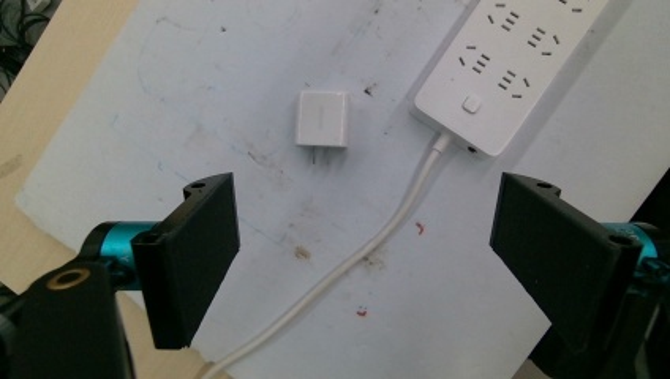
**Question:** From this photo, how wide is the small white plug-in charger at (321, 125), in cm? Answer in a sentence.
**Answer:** The physical width of the small white plug-in charger at (321, 125) comes out to 4 centimeters.

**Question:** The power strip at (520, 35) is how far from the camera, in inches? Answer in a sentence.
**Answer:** The distance between the lens and the power strip at (520, 35) is 11 inches.

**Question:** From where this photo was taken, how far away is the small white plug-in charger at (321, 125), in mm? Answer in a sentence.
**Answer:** The small white plug-in charger at (321, 125) lies at roughly 300 millimeters from the camera.

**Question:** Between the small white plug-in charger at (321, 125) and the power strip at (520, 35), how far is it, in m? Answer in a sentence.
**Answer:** The power strip at (520, 35) and the small white plug-in charger at (321, 125) sit about 0.18 meters from each other.

